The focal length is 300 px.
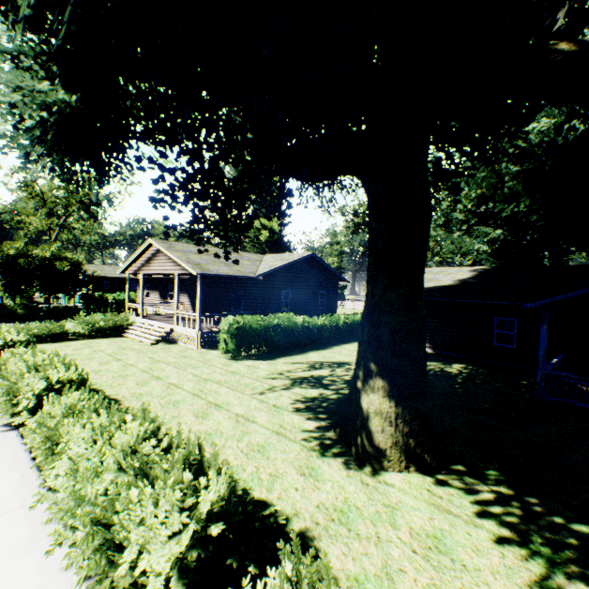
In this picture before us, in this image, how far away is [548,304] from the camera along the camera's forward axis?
36.7 feet

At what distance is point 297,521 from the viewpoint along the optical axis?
5.05 meters

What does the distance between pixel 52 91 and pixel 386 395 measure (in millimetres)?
9031

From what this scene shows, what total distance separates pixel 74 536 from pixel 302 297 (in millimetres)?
21287

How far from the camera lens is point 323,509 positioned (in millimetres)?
5352

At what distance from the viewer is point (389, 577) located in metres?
4.14

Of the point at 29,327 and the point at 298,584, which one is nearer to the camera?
the point at 298,584

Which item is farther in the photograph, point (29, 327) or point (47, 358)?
point (29, 327)

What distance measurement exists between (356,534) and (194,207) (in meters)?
9.74

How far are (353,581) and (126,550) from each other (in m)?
2.97

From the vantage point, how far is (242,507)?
4.35 meters

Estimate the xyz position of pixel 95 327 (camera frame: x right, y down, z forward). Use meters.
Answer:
(-13.36, 2.25, 20.12)

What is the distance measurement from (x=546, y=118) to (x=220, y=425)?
2920cm

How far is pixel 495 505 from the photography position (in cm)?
563

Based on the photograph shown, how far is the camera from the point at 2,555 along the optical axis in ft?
13.6

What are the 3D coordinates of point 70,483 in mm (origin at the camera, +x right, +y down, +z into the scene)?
(-3788, 3205, 5069)

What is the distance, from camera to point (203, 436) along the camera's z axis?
25.4ft

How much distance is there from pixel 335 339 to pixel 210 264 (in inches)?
403

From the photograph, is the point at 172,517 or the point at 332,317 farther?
the point at 332,317

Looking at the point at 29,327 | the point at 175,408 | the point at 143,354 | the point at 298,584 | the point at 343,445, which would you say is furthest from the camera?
the point at 29,327

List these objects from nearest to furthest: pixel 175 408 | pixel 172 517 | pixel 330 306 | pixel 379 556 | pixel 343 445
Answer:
pixel 172 517 → pixel 379 556 → pixel 343 445 → pixel 175 408 → pixel 330 306

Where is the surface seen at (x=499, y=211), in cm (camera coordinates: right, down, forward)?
(1738, -702, 2548)

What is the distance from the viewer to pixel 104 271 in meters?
59.5
